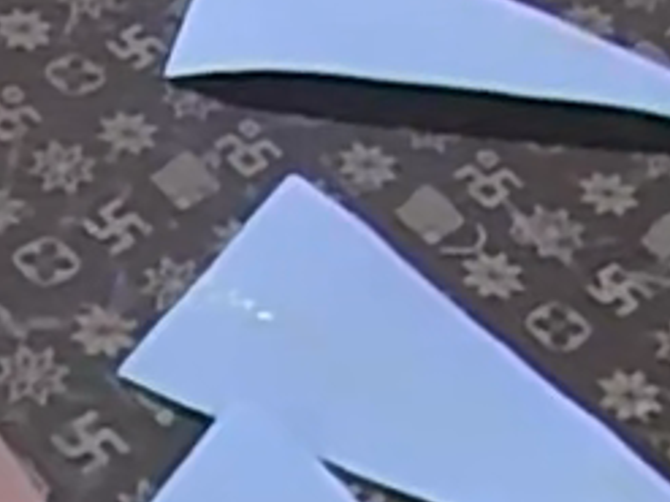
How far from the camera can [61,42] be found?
0.686m

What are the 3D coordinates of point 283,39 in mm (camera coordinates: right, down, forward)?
(-21, -84, 684)

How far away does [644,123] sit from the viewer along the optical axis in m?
0.689

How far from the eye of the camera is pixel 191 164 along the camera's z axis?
65.7 cm

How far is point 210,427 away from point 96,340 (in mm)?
53

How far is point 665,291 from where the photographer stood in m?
0.647

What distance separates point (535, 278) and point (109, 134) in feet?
0.562

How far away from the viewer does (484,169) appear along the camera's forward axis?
668 mm

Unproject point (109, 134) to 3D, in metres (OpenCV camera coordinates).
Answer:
(-0.087, -0.045, 0.661)

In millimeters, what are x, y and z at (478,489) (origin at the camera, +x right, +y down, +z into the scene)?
(48, 79, 581)

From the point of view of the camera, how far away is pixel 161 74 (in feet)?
2.235

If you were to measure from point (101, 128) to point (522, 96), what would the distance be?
0.167 m

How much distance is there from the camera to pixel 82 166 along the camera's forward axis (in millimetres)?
649

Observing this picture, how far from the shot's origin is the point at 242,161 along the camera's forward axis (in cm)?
66.0

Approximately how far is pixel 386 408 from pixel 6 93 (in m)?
0.199

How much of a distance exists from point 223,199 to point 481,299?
0.103 meters

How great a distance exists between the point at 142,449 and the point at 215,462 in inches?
1.00

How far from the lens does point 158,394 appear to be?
59.0 cm
